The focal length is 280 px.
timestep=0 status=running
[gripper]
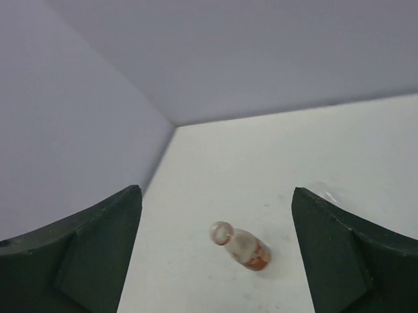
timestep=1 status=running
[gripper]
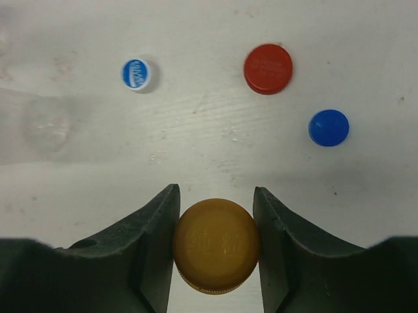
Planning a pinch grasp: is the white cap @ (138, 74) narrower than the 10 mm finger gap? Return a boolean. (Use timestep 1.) false
